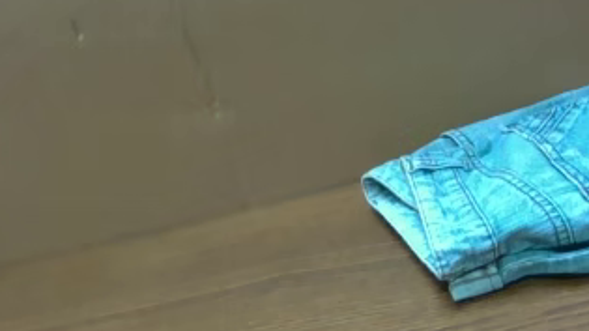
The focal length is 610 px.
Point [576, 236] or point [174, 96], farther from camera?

Point [174, 96]

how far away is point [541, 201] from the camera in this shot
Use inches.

Roughly 15.7 inches

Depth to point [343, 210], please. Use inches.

Roughly 23.2 inches

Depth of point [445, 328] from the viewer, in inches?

Roughly 15.3 inches

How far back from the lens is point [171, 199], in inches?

Roughly 25.6 inches

